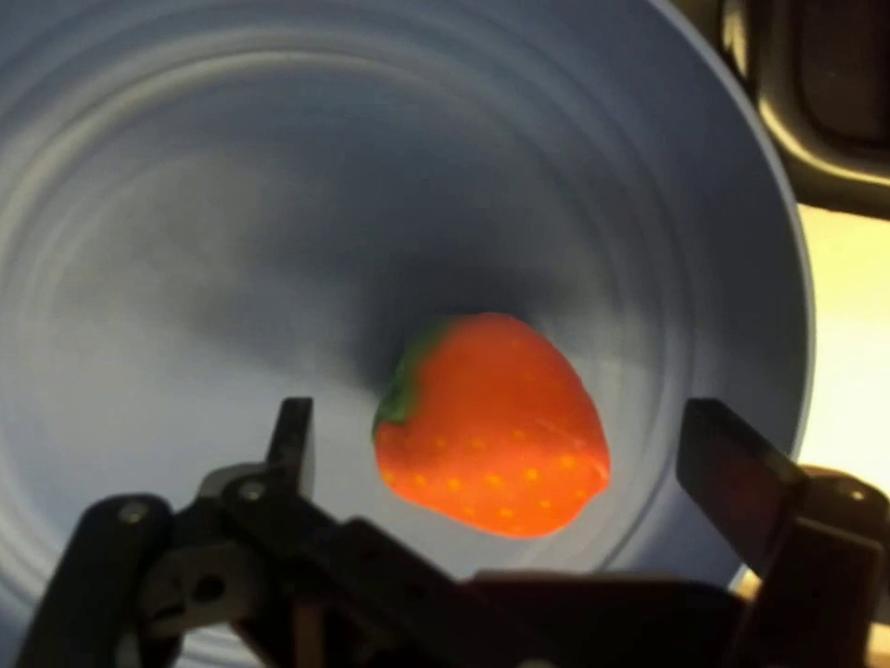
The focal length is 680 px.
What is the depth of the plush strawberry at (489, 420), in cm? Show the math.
Physical span ≈ 5.3 cm
Edges: (394, 381), (610, 471)
Span in the image = √((610 - 394)² + (471 - 381)²) = 234 px
Depth = focal length × physical span / span in the image = 680 × 5.3 / 234 = 15.4 cm
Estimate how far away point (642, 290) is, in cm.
18.4
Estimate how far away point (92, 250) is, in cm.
17.9
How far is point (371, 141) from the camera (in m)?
0.170
